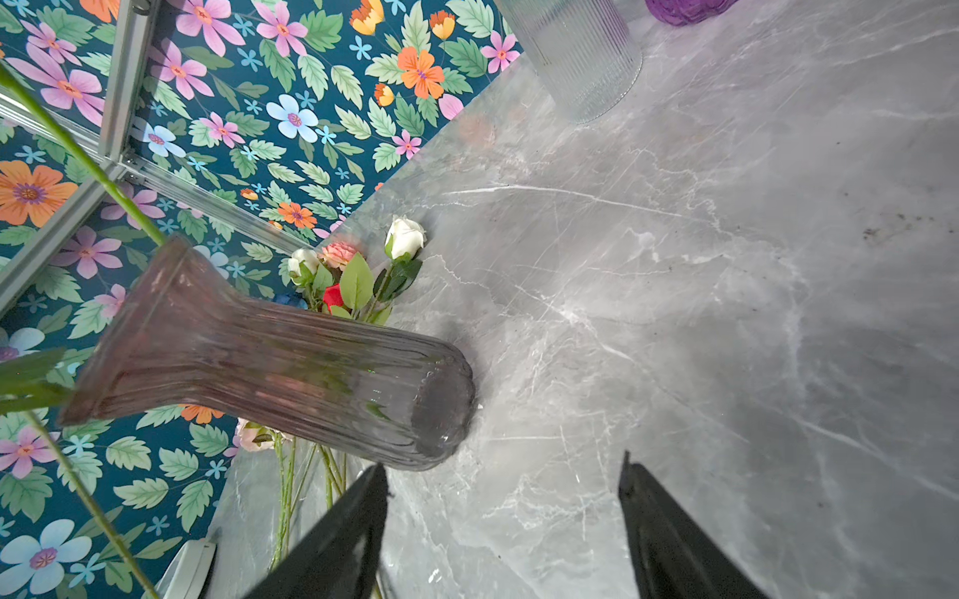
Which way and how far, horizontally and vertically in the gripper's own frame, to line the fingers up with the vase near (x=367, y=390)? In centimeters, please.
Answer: 9.0 centimeters left, 7.4 centimeters down
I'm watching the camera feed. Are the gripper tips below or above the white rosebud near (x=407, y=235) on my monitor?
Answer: Below
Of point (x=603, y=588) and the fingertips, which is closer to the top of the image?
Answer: The fingertips
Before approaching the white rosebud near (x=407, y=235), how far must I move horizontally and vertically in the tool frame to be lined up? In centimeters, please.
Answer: 11.6 centimeters left, 4.9 centimeters down
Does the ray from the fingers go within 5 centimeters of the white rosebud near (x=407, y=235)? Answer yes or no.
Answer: No
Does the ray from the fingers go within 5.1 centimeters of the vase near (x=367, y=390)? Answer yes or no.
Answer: No
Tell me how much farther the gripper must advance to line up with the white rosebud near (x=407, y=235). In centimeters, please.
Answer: 35.5 centimeters
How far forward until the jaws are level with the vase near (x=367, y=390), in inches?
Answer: 4.6 inches
